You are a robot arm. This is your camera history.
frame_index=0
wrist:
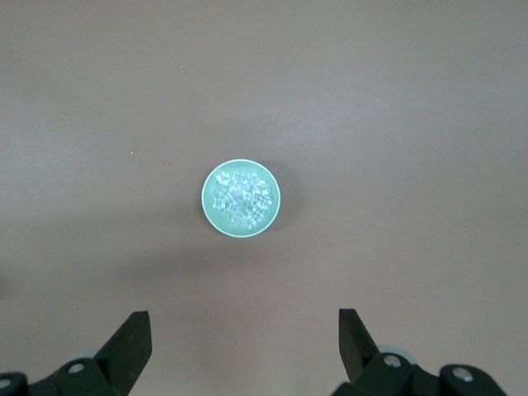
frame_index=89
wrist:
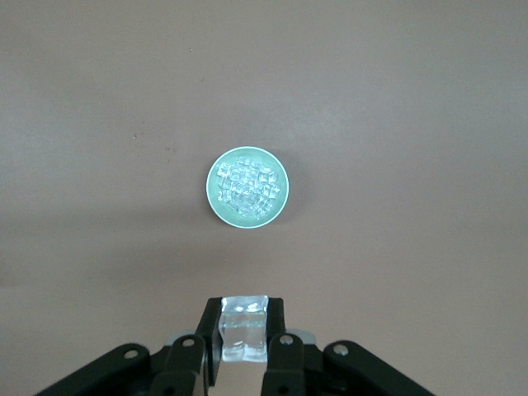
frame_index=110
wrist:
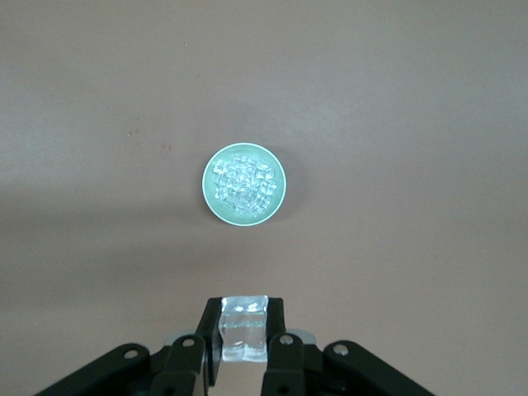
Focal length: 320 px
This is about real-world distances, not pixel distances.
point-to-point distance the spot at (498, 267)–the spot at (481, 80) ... 347 millimetres
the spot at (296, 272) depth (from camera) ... 590 millimetres
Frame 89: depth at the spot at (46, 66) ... 535 millimetres
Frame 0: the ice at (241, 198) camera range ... 571 millimetres
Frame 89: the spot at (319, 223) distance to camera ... 585 millimetres
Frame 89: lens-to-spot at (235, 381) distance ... 618 millimetres
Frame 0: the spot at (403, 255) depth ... 609 millimetres
